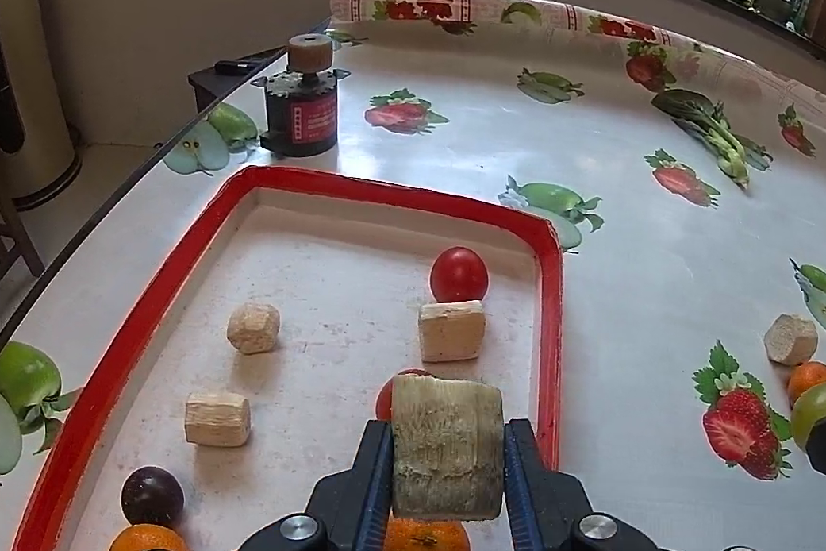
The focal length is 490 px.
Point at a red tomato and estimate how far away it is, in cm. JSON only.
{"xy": [459, 274], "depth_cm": 25.3}
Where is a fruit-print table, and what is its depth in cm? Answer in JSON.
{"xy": [670, 280], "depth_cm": 31.9}
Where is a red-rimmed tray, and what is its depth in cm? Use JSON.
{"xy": [74, 423], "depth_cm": 16.6}
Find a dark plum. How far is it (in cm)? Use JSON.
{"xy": [151, 496], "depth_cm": 16.0}
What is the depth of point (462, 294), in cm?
25.4
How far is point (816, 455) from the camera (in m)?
0.110
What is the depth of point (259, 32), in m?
1.289
